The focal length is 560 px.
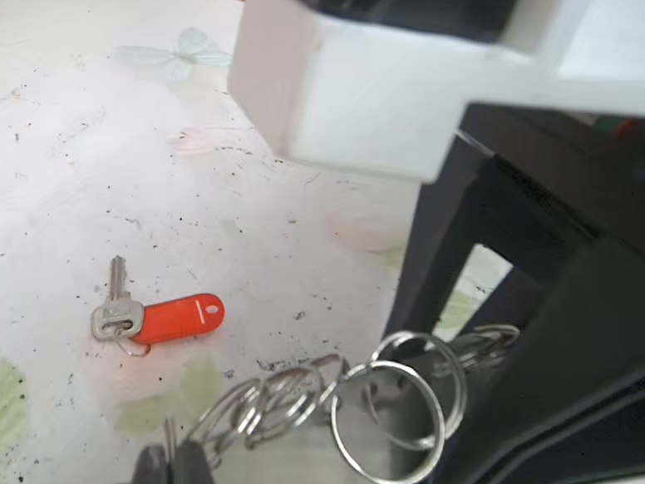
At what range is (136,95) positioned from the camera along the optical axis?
1.401 feet

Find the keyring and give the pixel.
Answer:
[258, 410]

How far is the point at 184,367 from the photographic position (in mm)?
259

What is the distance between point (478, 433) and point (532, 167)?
0.054 metres

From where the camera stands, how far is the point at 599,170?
12.3 centimetres

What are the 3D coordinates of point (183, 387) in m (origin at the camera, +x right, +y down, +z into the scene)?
(-0.064, 0.060, 0.251)

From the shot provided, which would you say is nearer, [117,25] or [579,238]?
[579,238]

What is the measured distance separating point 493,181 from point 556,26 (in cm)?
6.2

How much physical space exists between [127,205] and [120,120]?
0.098 metres

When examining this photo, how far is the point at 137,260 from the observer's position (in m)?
0.298

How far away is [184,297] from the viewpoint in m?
0.289

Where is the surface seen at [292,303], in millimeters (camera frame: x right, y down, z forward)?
(-19, 29, 304)

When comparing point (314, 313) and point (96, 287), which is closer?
point (96, 287)

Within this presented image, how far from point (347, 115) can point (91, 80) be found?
0.418 metres

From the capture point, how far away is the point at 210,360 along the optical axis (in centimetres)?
26.6

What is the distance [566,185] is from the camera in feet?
0.414

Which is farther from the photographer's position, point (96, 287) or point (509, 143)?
point (96, 287)

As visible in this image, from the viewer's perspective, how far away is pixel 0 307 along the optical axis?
0.254m
